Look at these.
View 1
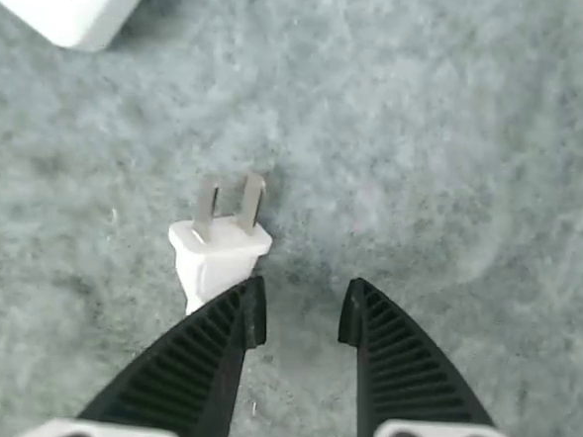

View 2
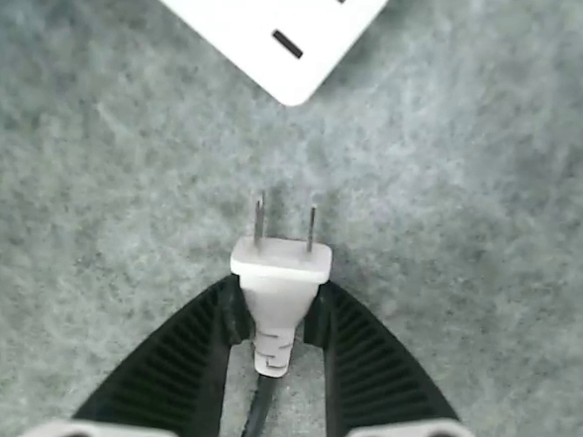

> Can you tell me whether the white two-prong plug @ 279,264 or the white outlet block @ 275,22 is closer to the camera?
The white outlet block
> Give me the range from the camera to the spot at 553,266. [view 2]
About 12.0 centimetres
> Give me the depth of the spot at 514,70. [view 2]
About 10.3 centimetres
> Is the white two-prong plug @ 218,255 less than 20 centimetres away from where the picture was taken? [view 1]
Yes
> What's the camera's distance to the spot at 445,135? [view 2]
About 10.8 centimetres
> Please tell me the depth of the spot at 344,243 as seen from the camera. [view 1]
About 12.7 centimetres
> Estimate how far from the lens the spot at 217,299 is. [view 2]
About 10.9 centimetres
